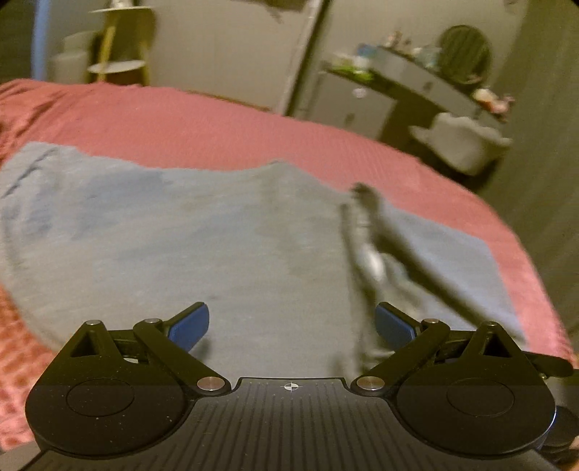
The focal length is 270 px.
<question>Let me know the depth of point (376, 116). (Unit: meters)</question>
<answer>About 1.3 meters.</answer>
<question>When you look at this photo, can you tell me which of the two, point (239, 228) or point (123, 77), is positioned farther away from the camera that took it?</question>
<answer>Point (123, 77).</answer>
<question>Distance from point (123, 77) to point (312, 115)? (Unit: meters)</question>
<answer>About 1.3 meters.</answer>
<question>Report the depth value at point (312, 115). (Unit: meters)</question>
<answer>About 1.3 meters.</answer>
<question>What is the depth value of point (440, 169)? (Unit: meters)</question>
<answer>About 1.5 meters.</answer>
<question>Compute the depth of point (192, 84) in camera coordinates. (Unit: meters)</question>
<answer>About 1.6 meters.</answer>
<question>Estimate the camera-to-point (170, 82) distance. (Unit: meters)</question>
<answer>About 1.5 meters.</answer>
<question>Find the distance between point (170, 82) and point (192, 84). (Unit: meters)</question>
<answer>About 0.2 meters.</answer>
